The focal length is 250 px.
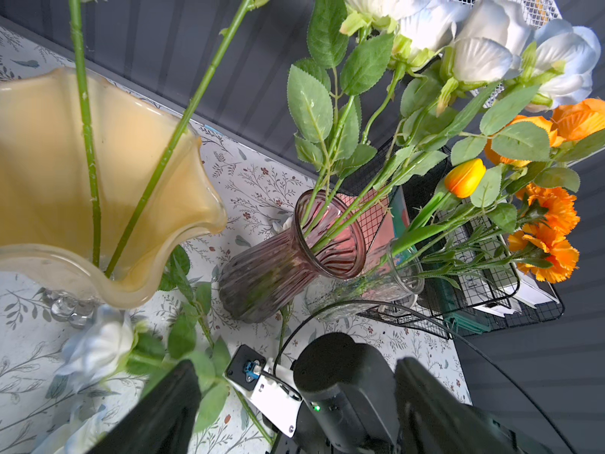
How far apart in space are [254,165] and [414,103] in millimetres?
355

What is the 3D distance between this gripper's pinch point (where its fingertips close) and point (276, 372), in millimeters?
204

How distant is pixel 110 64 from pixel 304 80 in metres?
0.437

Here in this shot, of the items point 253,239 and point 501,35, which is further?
point 253,239

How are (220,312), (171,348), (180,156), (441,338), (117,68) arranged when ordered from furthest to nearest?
(441,338) → (117,68) → (220,312) → (171,348) → (180,156)

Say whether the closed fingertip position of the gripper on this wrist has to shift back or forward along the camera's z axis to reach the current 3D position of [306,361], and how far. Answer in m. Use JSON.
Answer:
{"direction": "forward", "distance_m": 0.100}

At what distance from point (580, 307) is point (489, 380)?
0.251 metres

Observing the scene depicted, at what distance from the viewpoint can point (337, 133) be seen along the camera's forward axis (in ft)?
0.801

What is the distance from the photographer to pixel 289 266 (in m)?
0.280

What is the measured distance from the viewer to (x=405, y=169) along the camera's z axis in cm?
27.3

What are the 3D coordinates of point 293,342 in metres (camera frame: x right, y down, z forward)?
(-0.015, 0.180, 0.423)

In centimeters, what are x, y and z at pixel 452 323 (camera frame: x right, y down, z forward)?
(32.0, 19.3, 55.6)

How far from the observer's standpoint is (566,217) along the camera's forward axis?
12.41 inches

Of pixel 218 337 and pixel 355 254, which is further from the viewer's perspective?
pixel 218 337

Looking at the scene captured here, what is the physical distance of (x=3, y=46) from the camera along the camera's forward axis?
0.345 m

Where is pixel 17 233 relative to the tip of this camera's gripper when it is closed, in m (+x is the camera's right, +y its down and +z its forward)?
(-0.160, -0.047, 0.044)

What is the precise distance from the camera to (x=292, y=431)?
25.4cm

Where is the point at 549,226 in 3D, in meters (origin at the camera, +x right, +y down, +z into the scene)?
(0.308, -0.001, 0.329)

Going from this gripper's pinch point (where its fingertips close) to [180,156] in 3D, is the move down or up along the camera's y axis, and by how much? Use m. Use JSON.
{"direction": "up", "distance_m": 0.102}

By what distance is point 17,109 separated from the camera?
13.6 centimetres

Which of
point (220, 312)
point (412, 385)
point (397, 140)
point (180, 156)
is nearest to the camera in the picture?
point (412, 385)

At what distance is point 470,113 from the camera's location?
247mm

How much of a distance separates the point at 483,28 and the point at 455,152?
118 mm

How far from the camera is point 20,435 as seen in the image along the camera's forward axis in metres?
0.221

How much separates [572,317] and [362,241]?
608mm

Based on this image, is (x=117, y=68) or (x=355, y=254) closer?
(x=355, y=254)

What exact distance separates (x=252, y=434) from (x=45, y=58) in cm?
59.3
